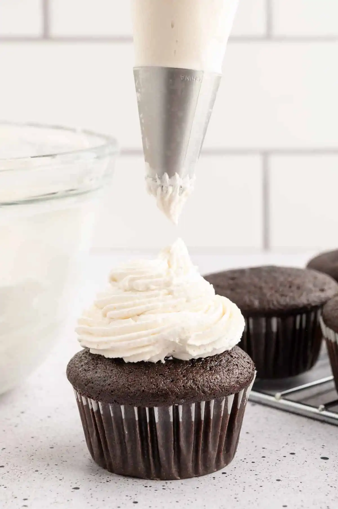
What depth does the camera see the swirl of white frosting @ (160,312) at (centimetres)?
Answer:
Maybe 40.3 cm.
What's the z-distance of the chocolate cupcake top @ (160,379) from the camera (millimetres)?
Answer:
393 mm from the camera.
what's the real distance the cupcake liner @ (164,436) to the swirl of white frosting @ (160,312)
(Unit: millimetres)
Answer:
Estimated: 45 mm.
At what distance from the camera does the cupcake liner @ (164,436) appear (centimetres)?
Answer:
39.5 cm from the camera.
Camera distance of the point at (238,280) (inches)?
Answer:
The camera is 20.5 in from the point at (238,280).
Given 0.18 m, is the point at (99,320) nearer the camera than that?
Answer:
No.
